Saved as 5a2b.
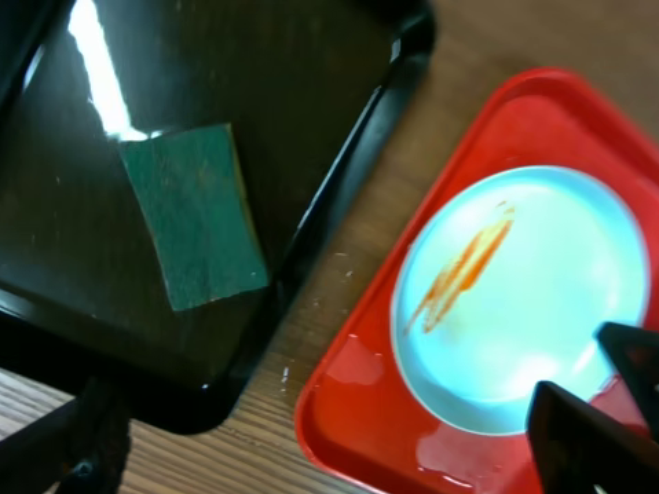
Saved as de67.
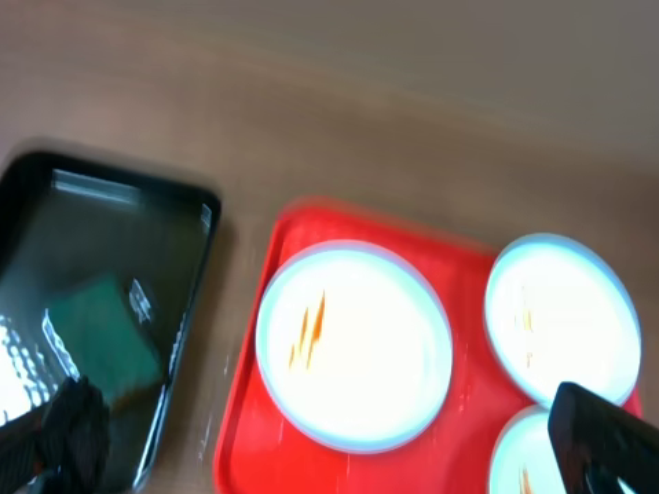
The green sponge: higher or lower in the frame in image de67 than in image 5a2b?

lower

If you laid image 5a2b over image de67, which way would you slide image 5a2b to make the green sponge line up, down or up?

down

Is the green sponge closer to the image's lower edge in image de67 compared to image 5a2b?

yes

